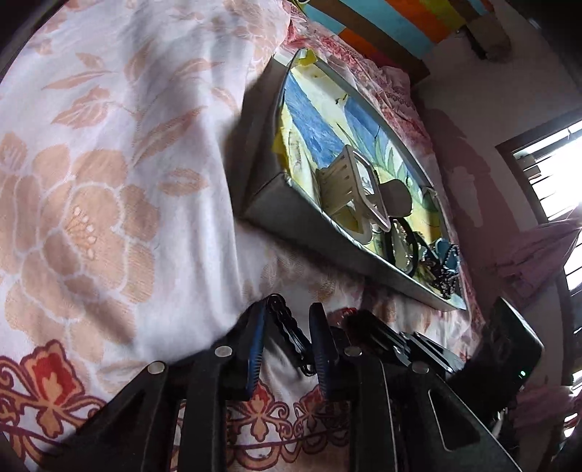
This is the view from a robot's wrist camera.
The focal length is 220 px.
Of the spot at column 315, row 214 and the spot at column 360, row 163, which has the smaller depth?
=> The spot at column 315, row 214.
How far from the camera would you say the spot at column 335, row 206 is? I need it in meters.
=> 0.123 m.
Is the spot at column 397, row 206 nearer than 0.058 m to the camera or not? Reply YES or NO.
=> NO.
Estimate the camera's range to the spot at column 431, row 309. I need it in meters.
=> 0.220 m.
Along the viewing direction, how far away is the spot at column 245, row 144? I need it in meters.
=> 0.090 m.
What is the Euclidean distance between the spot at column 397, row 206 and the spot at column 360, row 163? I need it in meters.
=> 0.037 m.
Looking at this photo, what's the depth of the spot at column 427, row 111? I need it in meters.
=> 1.098 m.
